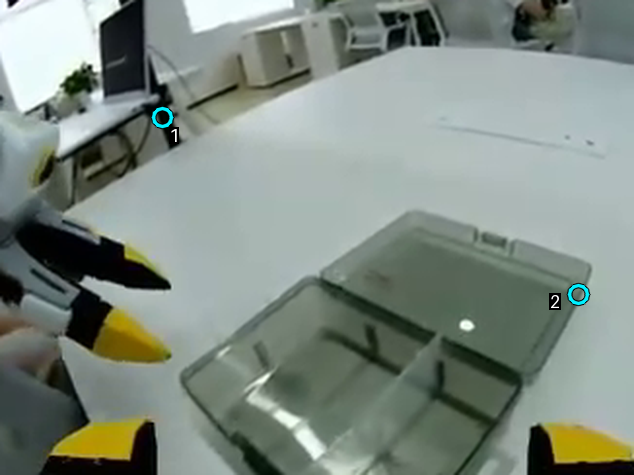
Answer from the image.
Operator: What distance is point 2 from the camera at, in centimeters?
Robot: The camera sees point 2 at a depth of 22.1 cm.
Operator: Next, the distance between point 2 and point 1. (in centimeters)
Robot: The direct distance between point 2 and point 1 works out to 103.3 cm.
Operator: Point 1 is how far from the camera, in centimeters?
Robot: The distance from the camera to point 1 comes out to 100.3 cm.
